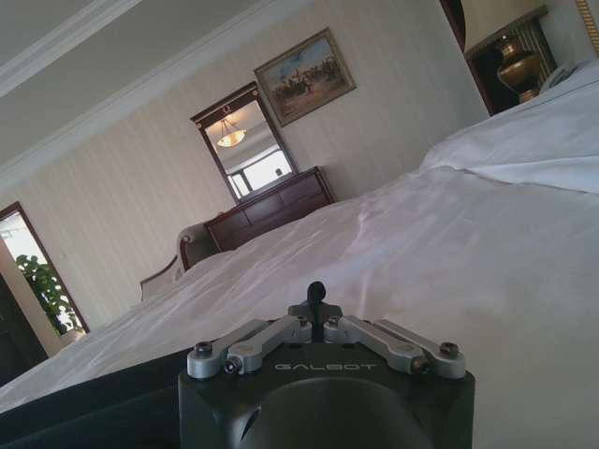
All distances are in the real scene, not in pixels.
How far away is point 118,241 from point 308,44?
284.0 cm

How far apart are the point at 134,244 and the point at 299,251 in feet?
12.083

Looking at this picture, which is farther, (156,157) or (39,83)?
(156,157)

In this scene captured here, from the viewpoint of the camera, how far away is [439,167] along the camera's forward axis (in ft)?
2.871

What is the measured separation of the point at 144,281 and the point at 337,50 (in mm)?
3070

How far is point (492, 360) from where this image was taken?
0.627 ft

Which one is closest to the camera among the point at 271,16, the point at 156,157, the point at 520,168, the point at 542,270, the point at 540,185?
the point at 542,270

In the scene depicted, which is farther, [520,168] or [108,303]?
[108,303]

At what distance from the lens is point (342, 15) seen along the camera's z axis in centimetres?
331.8

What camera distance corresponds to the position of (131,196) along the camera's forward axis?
389.4cm

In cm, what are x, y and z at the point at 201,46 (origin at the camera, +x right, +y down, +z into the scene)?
(-90.2, -174.3, 349.1)

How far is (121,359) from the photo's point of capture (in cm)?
53.0

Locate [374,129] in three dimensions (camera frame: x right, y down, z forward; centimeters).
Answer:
(74.2, -92.2, 343.4)

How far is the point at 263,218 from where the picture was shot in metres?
3.257

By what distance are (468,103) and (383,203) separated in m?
2.946

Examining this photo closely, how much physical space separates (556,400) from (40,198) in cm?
490.2

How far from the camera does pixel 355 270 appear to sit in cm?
43.2

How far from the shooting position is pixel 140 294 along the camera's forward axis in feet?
13.209

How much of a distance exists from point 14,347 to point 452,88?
17.542 ft

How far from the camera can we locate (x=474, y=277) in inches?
10.90

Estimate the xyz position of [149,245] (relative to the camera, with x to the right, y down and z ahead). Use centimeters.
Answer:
(-158.2, 19.3, 394.9)

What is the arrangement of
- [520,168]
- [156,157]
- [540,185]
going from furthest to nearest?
[156,157] → [520,168] → [540,185]

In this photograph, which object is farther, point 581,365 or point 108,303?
point 108,303
